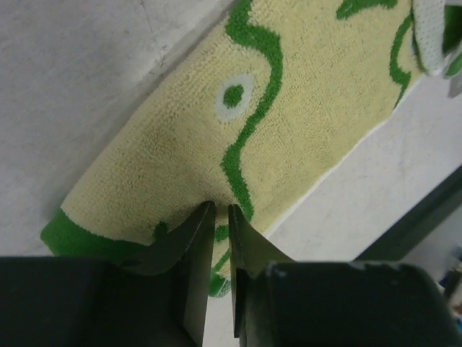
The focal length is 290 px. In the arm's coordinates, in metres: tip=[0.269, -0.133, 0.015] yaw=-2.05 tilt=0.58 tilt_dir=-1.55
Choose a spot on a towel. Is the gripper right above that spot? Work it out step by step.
Towel: pixel (292, 79)
Spot straight below the gripper: (219, 209)
Gap right in the picture: about 0.039 m
Gap up in the picture: about 0.062 m
Picture right, in the arm's axes = (cos(yaw), sin(yaw)) = (cos(-2.05), sin(-2.05)) = (-0.461, -0.887)
Picture up, in the arm's axes = (-sin(yaw), cos(yaw)) = (0.887, -0.461)
Move = gap right * picture right + gap up * picture up = 0.039 * (-0.461, -0.887) + 0.062 * (0.887, -0.461) = (0.037, -0.063) m
Goal = tip + move = (0.269, -0.133) + (0.037, -0.063) = (0.306, -0.196) m
Length of the move = sqrt(0.037^2 + (-0.063)^2) = 0.073 m
Lined up (within 0.02 m)? 0.073 >= 0.02, so no
